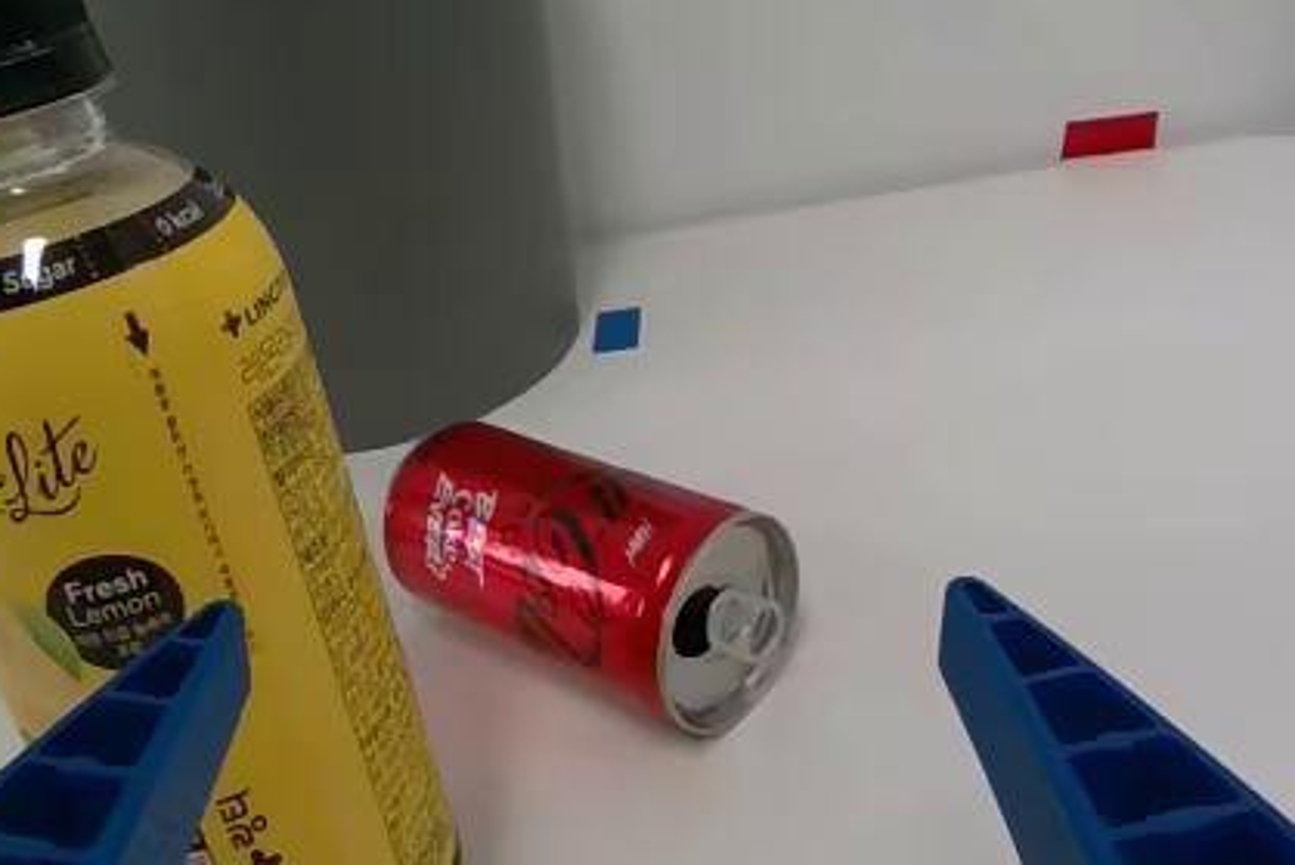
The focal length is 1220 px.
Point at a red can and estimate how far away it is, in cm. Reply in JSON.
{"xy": [593, 572], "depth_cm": 28.3}
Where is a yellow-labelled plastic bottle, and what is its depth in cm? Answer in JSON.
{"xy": [153, 519], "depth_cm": 16.8}
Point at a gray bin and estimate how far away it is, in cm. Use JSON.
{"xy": [357, 88], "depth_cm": 39.2}
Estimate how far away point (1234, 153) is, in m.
0.557
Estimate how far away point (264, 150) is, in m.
0.394
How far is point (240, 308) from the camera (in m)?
0.174
